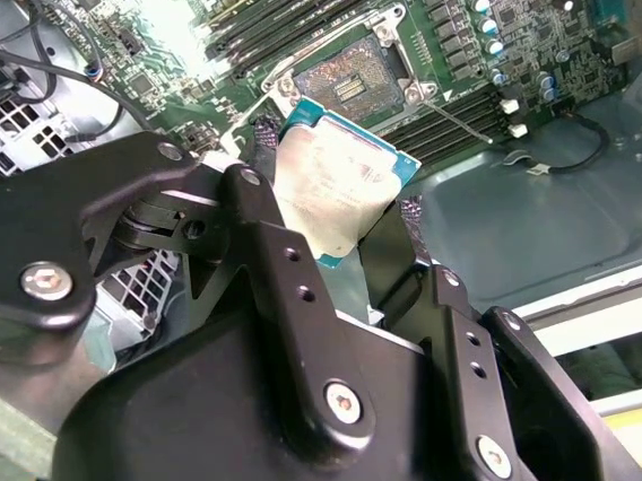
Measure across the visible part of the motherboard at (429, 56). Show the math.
True size ≈ 32.7 cm
Endpoints: (103, 56), (634, 56)
Size in pixels = 634 - 103 = 531 px
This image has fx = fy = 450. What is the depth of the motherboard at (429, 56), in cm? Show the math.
Depth = focal length · true size / size in pixels = 450 · 32.7 / 531 = 27.7 cm
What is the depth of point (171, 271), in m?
0.391
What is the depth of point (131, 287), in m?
0.340
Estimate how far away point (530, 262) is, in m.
0.235
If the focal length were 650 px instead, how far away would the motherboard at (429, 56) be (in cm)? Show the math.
Depth = focal length · true size / size in pixels = 650 · 32.7 / 531 = 40.0 cm
